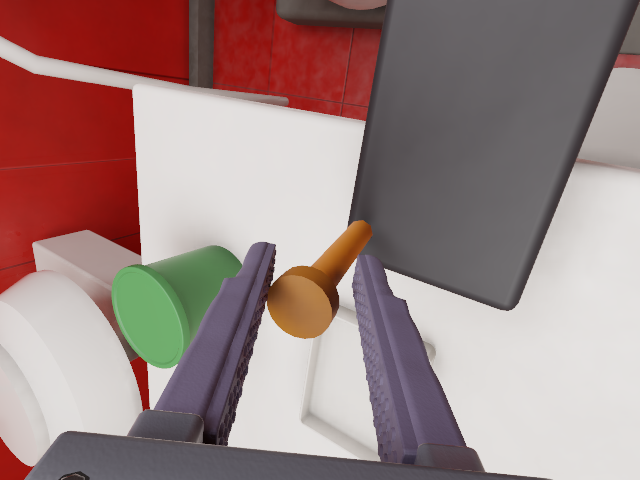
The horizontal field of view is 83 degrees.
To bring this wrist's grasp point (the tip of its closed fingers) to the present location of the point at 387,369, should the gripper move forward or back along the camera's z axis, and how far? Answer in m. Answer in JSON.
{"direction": "back", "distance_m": 0.073}

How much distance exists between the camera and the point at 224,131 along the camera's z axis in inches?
15.55

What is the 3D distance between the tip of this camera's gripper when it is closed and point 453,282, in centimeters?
10.7

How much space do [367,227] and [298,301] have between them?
0.100 meters

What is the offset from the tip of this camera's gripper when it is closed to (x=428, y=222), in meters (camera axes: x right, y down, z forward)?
(0.071, -0.023, 0.059)

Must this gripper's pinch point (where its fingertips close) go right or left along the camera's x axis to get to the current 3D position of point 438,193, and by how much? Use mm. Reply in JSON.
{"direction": "right", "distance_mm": 74}

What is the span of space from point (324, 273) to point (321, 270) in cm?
1.3

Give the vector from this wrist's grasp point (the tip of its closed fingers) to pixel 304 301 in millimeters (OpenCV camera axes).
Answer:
(-4, 12, -31)

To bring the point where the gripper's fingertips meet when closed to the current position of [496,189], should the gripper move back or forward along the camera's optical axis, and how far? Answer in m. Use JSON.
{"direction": "forward", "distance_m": 0.034}

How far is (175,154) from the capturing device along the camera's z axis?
444mm

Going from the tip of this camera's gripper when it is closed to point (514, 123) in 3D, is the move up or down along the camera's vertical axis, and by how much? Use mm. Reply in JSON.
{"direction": "up", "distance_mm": 73}

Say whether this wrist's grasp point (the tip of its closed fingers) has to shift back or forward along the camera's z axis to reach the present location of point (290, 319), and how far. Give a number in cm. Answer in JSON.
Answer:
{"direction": "back", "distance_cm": 2.6}

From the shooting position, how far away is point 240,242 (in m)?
0.427

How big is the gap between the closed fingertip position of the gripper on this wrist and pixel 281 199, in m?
0.222

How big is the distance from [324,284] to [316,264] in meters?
0.027

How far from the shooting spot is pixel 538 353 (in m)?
0.290

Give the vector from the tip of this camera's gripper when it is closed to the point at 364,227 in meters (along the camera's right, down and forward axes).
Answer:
(0.030, -0.019, 0.054)

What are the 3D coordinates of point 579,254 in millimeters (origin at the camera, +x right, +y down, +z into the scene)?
(186, 10, 258)

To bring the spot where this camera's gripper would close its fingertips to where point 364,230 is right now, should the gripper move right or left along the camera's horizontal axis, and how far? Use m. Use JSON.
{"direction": "right", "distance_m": 0.029}

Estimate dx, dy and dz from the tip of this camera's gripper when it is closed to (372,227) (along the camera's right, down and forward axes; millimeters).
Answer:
(38, -20, 79)
